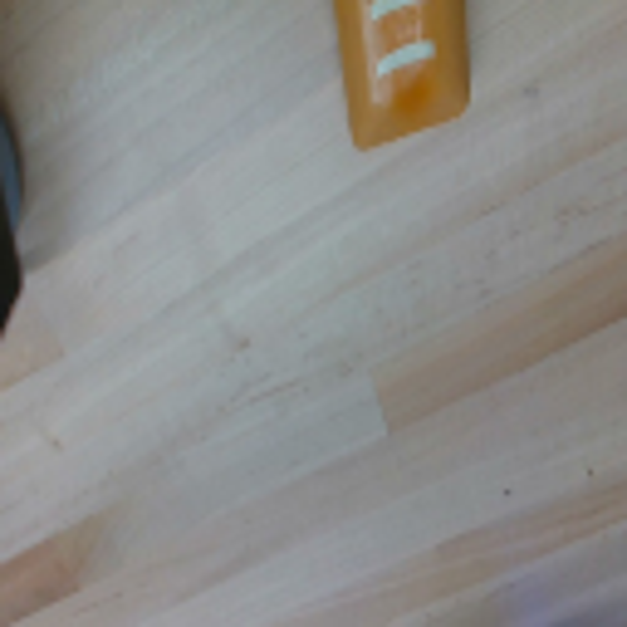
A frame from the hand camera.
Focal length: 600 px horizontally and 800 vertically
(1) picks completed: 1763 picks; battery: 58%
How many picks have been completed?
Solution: 1763 picks
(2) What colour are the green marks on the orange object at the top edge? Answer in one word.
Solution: White
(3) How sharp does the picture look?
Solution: Soft and somewhat blurry.
(4) What's the distance from my viewpoint to point (330, 51) in centimeters? A rough figure will do. Spell it out.
Solution: twenty-four centimetres
(5) Less than 55 centimetres between the lens and point (467, 262)? True or false?
Solution: true
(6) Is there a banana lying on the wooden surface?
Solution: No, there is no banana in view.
(7) In this image, is the point seen at (399, 61) over 40 centimetres away from the camera? True or false?
Solution: false
(8) Who's closer to the camera, point (364, 222) or point (139, 516)?
Solution: point (364, 222)
